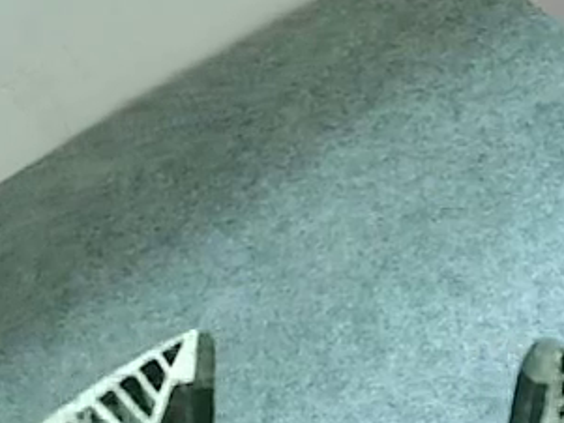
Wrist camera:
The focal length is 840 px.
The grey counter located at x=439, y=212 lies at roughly 16.5 inches from the camera.
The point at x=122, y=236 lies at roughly 17.0 inches from the camera.
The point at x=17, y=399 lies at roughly 15.3 inches from the camera.
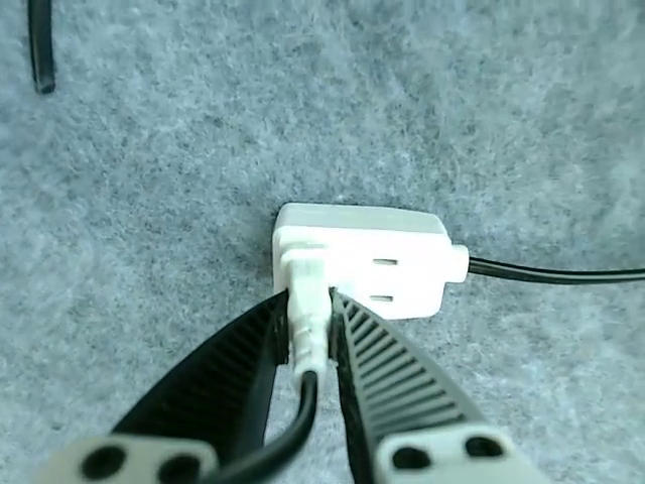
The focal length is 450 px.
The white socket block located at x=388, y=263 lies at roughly 5.2 inches from the camera.
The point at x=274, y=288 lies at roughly 5.5 inches from the camera.
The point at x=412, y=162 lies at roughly 5.1 inches from the camera.
